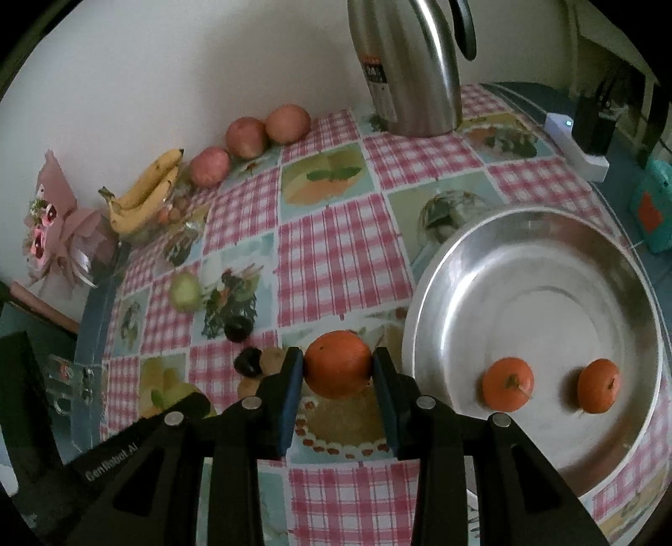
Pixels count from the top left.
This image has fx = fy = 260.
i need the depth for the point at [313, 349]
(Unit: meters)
0.127 m
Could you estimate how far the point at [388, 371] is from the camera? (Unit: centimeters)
9.6 cm
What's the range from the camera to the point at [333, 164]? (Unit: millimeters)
305 mm
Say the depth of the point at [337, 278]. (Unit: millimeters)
232 mm
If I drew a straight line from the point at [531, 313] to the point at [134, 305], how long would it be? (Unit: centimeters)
53.5 cm
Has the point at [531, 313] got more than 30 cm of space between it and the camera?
no
